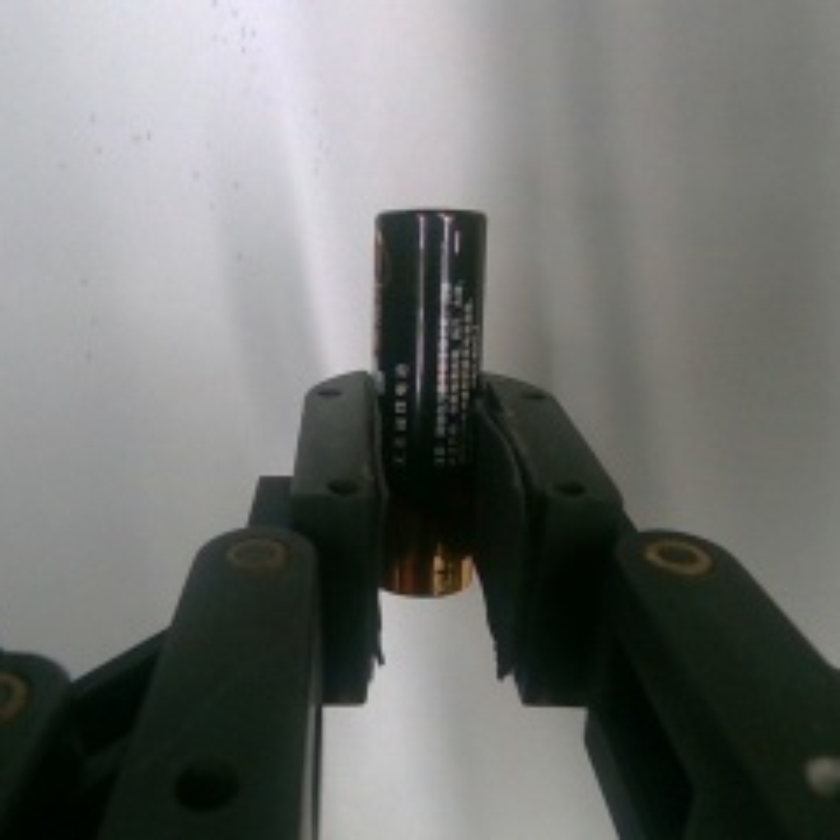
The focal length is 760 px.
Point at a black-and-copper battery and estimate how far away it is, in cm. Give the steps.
Position in the image: (428, 239)
Edges: (430, 211), (430, 593)
Span in the image = 593 - 211 = 382 px
True span: about 5.3 cm
Depth = focal length * true span / span in the image = 760 * 5.3 / 382 = 10.5 cm
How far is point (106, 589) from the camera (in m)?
0.170
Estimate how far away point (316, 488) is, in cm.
8.1
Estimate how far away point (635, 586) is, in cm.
6.9
